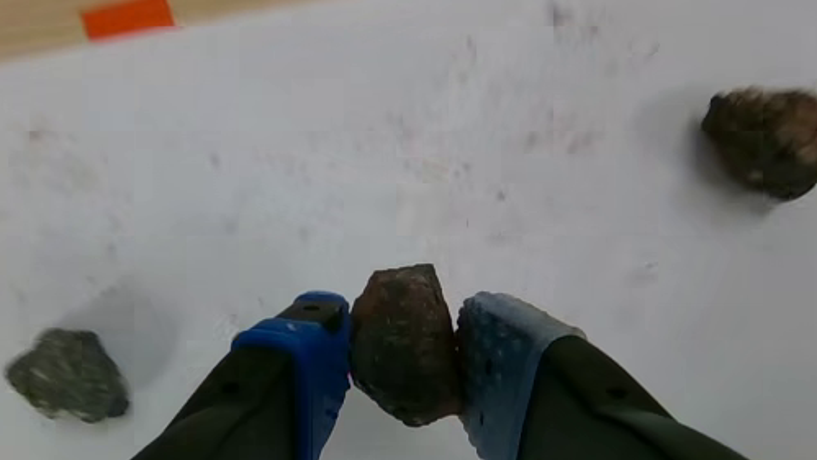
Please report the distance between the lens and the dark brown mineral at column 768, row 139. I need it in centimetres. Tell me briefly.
13.0cm, roughly.
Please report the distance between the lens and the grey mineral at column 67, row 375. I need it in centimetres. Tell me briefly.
14.2cm, roughly.
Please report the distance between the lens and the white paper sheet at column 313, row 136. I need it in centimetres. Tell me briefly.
14.9cm, roughly.
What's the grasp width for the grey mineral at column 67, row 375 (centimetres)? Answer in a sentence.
I'd estimate 2.4cm.
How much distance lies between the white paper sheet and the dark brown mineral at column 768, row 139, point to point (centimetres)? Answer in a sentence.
I'd say 9.6cm.
